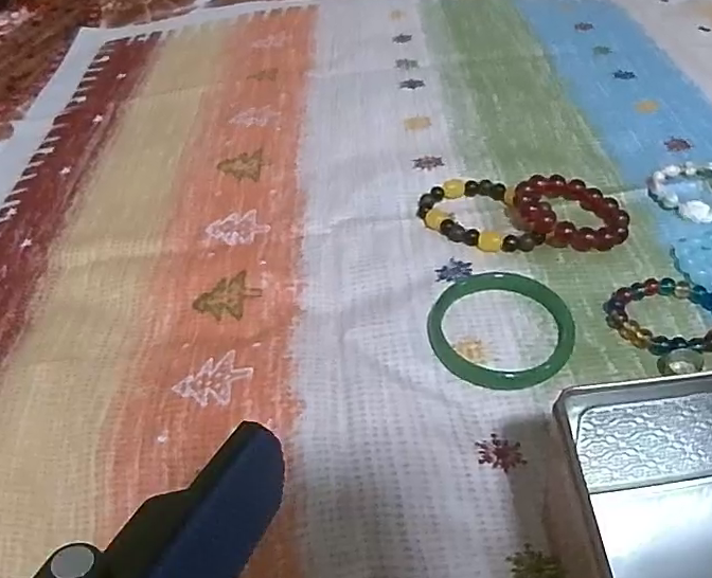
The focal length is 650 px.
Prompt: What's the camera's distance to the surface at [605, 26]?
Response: approximately 60.7 centimetres

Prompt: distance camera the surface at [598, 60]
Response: approximately 55.1 centimetres

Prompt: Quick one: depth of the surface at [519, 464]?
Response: approximately 26.8 centimetres

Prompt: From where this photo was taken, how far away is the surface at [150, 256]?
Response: approximately 40.9 centimetres

